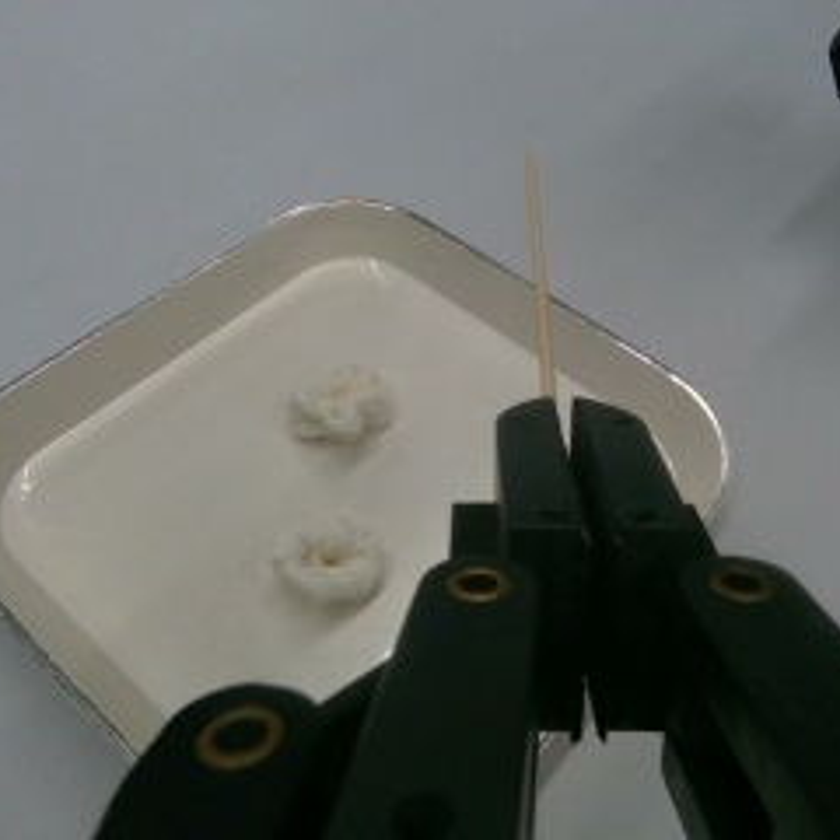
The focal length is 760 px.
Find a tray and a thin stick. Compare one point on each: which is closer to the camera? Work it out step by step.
Tray: at (124, 481), depth: about 19.1 cm
Thin stick: at (530, 166), depth: about 28.3 cm
Comparison: 19.1 < 28.3
Answer: tray
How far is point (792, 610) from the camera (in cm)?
6.6
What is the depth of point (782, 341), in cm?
24.3
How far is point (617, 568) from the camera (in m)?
0.077
